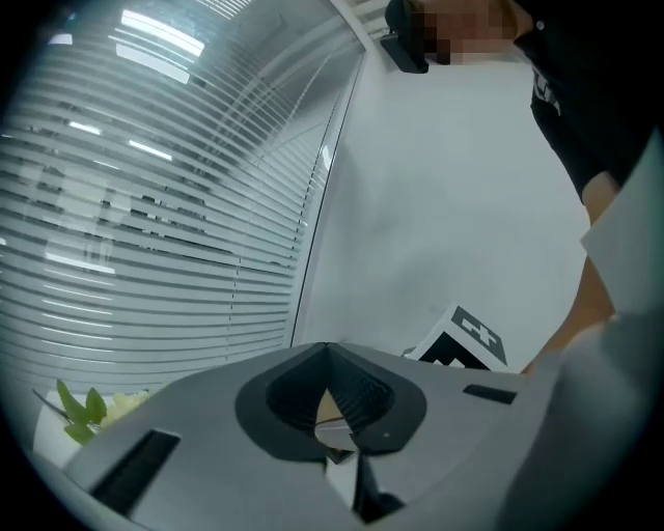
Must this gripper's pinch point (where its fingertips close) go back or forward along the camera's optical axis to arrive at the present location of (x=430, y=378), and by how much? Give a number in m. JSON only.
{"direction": "back", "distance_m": 0.060}

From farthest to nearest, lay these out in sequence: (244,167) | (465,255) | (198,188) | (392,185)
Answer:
(392,185), (465,255), (244,167), (198,188)

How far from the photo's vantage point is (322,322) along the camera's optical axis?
1.501 feet

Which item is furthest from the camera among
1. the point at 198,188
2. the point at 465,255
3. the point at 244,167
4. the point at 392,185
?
the point at 392,185

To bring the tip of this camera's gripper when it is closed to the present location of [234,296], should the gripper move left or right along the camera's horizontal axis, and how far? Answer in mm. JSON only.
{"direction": "left", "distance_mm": 196}

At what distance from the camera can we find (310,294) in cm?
40.5

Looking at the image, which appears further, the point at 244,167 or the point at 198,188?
the point at 244,167

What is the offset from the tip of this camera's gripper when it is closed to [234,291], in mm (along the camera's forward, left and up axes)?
(164, 195, 2)

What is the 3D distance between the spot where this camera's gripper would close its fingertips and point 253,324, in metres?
0.279

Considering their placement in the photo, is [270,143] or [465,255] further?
[465,255]

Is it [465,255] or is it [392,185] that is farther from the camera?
[392,185]

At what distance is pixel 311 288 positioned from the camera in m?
0.406

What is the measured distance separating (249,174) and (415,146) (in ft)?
1.714

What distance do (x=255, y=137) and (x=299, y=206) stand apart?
0.187 metres

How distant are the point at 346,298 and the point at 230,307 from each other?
308 millimetres

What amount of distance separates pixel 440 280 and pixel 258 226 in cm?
45.0

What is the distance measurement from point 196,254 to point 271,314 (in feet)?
0.678

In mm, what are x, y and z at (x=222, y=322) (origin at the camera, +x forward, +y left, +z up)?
(257, 209, -109)

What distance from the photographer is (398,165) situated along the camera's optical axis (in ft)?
1.433

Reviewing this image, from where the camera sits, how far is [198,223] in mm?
208

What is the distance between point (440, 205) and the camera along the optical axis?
1.199ft

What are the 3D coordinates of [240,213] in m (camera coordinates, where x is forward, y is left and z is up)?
(0.263, 0.172, 0.099)

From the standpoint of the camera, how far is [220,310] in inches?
9.97

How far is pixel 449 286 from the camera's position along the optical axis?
34.4 cm

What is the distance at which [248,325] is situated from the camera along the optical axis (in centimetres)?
30.1

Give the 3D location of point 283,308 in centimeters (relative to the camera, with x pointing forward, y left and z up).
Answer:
(37.3, 11.8, -10.7)

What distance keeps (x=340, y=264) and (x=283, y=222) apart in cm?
21.3
